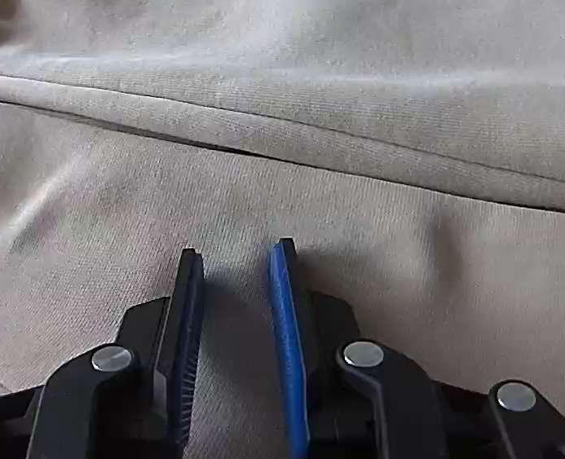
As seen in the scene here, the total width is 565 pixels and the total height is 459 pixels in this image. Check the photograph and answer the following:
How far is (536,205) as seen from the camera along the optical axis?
0.12 metres

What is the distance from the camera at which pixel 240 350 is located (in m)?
0.12

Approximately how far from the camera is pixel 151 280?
13.0 cm

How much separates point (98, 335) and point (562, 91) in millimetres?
143

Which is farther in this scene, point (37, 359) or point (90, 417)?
point (37, 359)

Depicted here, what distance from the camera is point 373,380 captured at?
7.8 cm

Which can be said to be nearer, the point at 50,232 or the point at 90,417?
the point at 90,417

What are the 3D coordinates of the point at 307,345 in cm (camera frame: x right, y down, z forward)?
(0.5, 2.0, 8.7)

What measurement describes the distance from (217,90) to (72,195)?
5.5 centimetres

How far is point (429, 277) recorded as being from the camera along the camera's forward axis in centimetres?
12.1

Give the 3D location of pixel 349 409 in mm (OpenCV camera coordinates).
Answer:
(11, 29, 78)

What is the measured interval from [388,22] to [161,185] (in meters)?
0.09

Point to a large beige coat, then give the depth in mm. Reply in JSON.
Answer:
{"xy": [322, 59], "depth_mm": 150}

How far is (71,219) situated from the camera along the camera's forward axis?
0.463 ft

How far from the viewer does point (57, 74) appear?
157mm

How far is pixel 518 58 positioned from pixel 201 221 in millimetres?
111

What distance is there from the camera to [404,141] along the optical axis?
0.13 metres

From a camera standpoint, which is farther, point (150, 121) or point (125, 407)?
point (150, 121)
